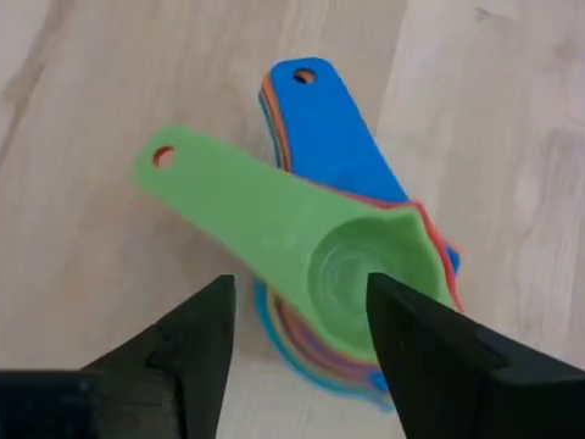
**Question:** The green cup at pixel (x=345, y=262): nearer than 7.5 cm to the end effector's fingertips?
**Answer:** yes

